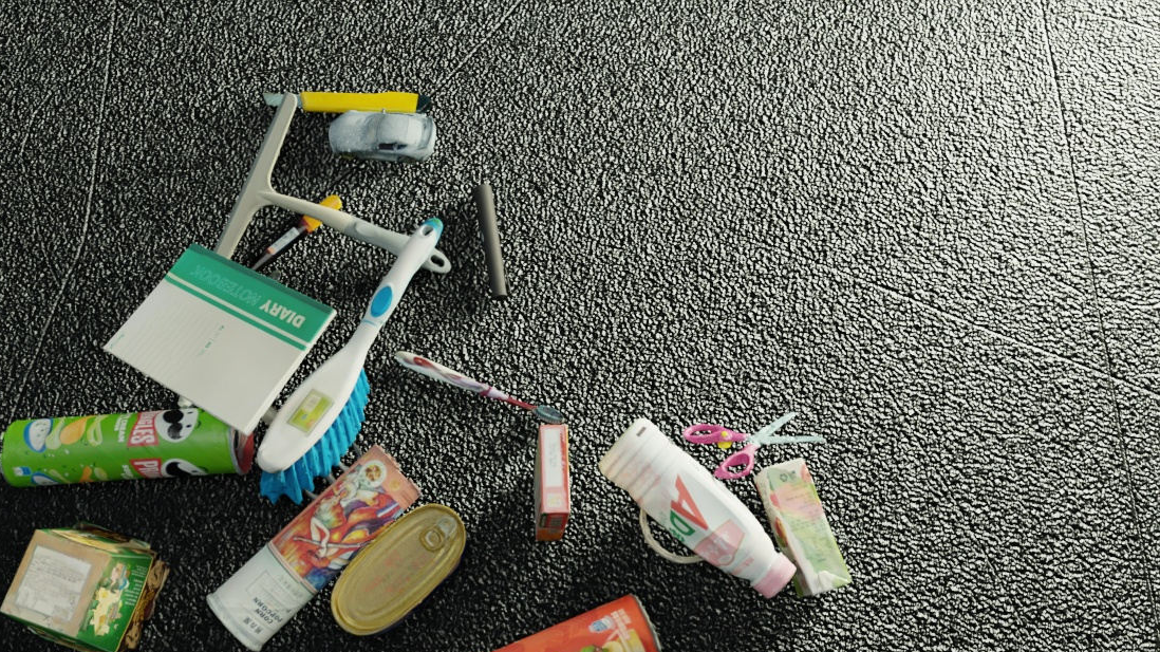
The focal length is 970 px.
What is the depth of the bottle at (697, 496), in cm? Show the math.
Opposite edges: (616, 440), (782, 587)
Actual size parallel to the image plane ≈ 20.6 cm
Apparent size = sqrt((782 - 616)^2 + (587 - 440)^2) = 222 px
Depth = focal length * actual size / apparent size = 970 * 20.6 / 222 = 90.0 cm
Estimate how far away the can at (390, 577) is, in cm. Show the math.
Opposite edges: (337, 624), (458, 514)
Actual size parallel to the image plane ≈ 15.6 cm
Apparent size = sqrt((458 - 337)^2 + (624 - 514)^2) = 164 px
Depth = focal length * actual size / apparent size = 970 * 15.6 / 164 = 92.3 cm
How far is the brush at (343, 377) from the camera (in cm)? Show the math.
Opposite edges: (443, 226), (262, 469)
Actual size parallel to the image plane ≈ 30.2 cm
Apparent size = sqrt((443 - 262)^2 + (469 - 226)^2) = 303 px
Depth = focal length * actual size / apparent size = 970 * 30.2 / 303 = 96.7 cm
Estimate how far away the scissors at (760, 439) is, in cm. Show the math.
Opposite edges: (682, 433), (822, 440)
Actual size parallel to the image plane ≈ 13.4 cm
Apparent size = sqrt((822 - 682)^2 + (440 - 433)^2) = 140 px
Depth = focal length * actual size / apparent size = 970 * 13.4 / 140 = 92.8 cm
